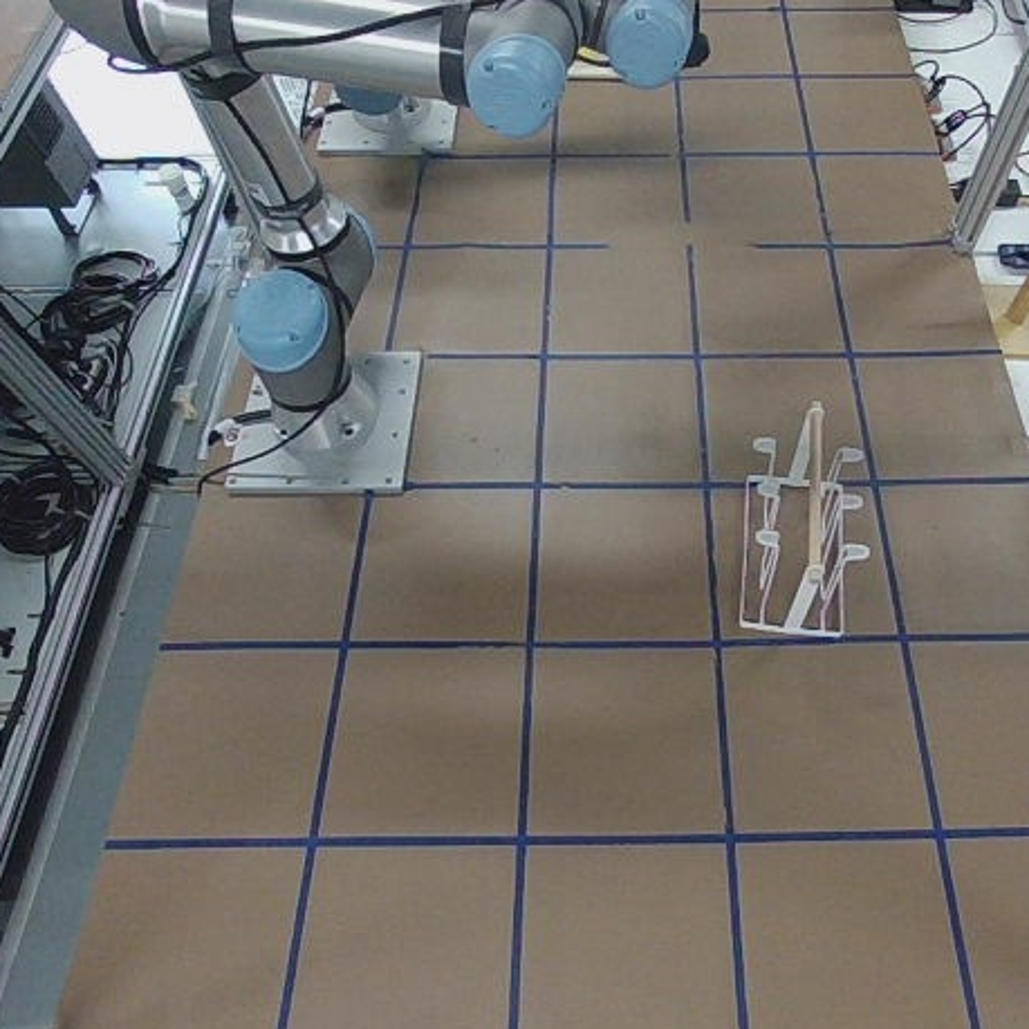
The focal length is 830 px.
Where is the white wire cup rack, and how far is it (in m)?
(792, 559), 1.121 m
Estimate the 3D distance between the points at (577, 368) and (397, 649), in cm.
51.0
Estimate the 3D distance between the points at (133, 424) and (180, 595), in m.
1.190
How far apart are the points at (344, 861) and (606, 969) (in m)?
0.316
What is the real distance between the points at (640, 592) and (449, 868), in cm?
40.5
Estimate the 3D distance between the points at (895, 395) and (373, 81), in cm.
85.5
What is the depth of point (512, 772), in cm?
98.1
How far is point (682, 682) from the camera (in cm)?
103.6
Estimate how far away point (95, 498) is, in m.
1.927
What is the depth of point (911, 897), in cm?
90.9
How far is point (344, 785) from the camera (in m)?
0.976
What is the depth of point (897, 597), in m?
1.088
